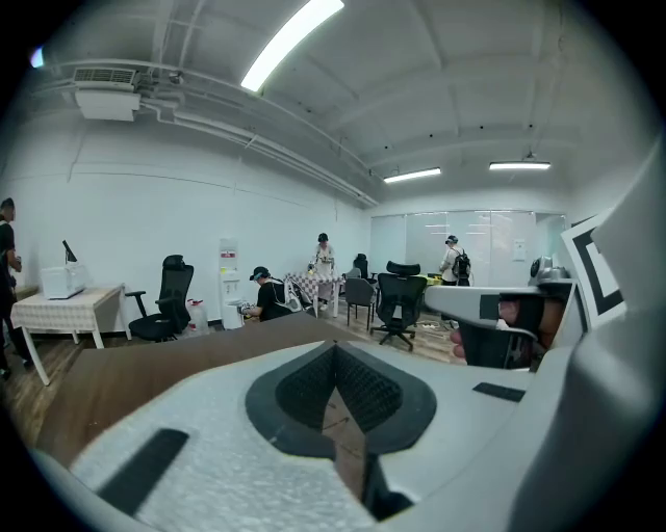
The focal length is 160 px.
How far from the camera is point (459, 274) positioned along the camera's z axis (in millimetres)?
2213

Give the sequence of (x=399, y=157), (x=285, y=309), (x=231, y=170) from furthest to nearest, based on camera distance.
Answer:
(x=399, y=157), (x=231, y=170), (x=285, y=309)

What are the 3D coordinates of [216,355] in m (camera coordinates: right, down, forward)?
(-0.435, 0.348, 0.463)

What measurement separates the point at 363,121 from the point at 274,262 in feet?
10.424

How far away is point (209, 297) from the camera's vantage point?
1.875 meters

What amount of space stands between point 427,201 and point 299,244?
339.2cm

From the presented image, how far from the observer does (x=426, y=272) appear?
142.85 inches

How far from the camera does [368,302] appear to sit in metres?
2.149

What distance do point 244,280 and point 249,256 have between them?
0.386 meters

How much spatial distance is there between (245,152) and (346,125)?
198.6cm

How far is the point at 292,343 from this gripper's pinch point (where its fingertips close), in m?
0.629

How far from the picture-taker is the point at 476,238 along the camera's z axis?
2.885 meters

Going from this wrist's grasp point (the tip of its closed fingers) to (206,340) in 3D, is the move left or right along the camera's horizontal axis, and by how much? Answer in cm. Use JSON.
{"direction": "left", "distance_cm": 55.6}

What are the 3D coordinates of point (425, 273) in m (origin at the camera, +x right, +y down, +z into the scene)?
(2.325, 0.257, 3.644)

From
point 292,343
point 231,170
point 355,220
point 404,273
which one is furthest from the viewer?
point 355,220

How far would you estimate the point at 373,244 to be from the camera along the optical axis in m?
4.617

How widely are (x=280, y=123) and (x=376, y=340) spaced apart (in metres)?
3.770

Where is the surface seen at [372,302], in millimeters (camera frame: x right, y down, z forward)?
(569, 573, 2219)

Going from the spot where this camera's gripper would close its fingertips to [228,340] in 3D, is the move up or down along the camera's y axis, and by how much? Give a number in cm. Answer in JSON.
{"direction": "down", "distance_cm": 28.4}

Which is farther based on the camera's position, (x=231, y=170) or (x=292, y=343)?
(x=231, y=170)

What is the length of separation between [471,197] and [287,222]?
4240 mm

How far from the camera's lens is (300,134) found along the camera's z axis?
2.446 m

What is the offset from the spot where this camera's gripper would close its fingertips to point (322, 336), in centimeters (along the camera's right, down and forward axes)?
(-6.0, 29.7, 60.8)

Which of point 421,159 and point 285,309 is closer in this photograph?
point 285,309

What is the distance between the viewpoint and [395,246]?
13.651 ft

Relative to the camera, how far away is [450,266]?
7.776ft
